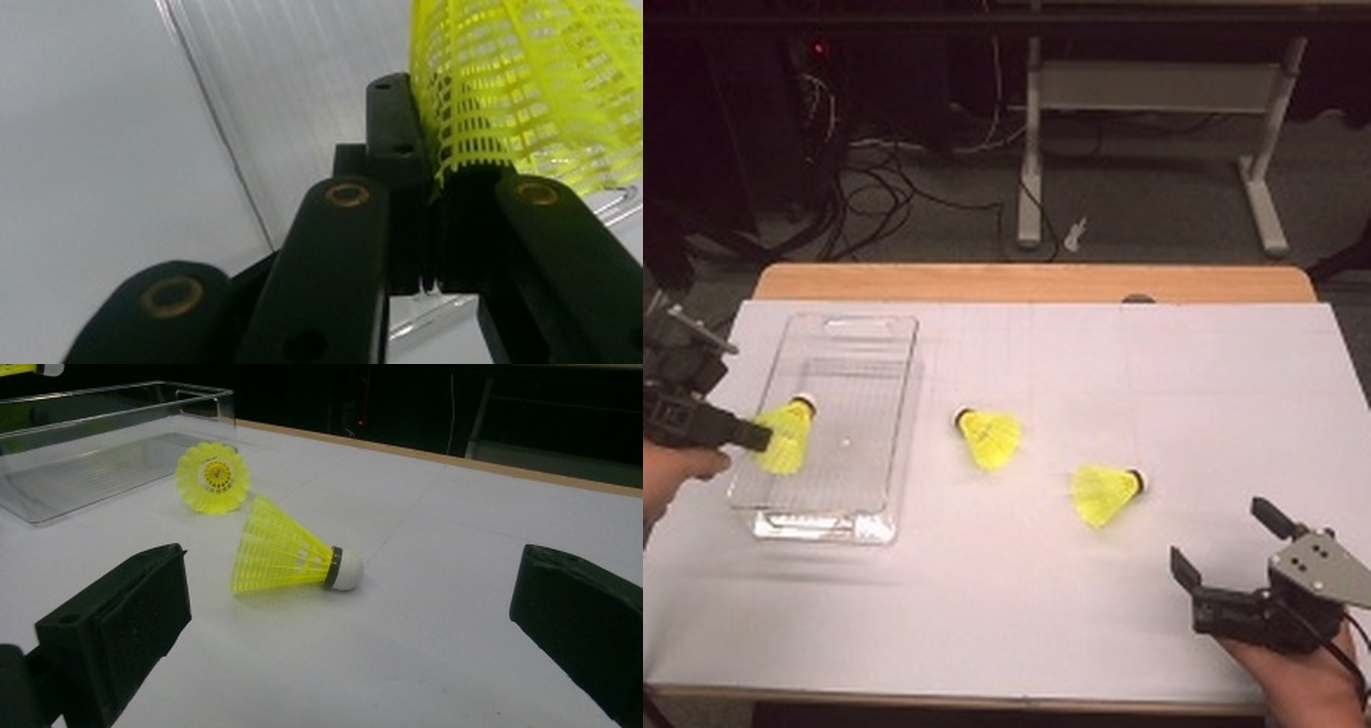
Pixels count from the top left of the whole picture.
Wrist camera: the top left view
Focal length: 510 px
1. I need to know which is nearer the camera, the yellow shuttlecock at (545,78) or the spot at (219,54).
The yellow shuttlecock at (545,78) is nearer.
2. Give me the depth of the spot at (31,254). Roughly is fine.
204 millimeters from the camera.
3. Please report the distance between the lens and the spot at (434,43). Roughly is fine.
Close to 96 millimeters.
